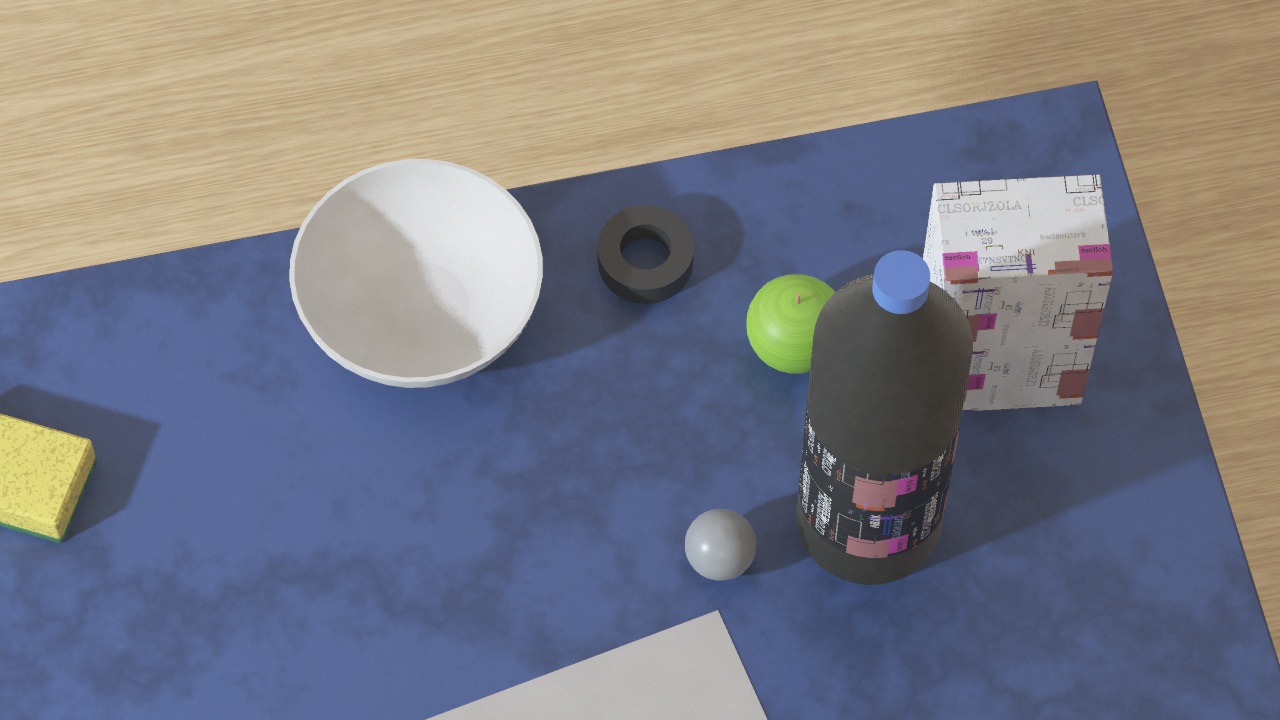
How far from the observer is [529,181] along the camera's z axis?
125.15 inches

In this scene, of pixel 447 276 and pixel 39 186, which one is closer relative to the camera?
pixel 447 276

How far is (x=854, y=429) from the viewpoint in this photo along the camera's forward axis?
2106mm

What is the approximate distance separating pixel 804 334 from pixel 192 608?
40.2 cm

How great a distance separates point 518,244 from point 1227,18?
42.97 inches

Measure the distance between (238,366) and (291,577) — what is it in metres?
0.15

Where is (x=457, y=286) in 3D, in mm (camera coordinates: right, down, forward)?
(-113, -46, 2371)

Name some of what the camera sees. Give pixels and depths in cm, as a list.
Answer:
- bottle [882, 422]: 208.8 cm

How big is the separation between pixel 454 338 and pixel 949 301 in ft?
1.28

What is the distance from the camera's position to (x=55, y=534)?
228.3cm

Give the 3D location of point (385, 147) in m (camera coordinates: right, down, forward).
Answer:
(-0.213, -0.178, 3.193)

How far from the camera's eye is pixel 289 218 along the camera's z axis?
316.2 centimetres

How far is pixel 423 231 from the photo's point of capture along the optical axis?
2.38 meters

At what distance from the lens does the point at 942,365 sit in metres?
2.07

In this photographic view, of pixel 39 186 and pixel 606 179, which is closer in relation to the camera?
pixel 606 179

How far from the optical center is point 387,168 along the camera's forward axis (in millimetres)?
2354

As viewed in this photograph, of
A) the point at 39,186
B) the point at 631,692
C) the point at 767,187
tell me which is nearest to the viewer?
the point at 631,692

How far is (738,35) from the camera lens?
10.643 ft
